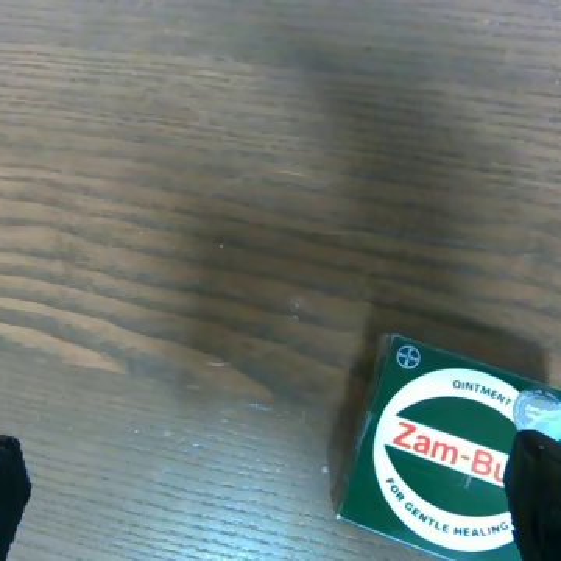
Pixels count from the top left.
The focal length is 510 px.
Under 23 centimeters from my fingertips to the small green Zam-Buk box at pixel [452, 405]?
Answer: yep
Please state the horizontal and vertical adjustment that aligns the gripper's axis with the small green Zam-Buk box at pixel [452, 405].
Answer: right 6.6 centimeters, down 3.6 centimeters
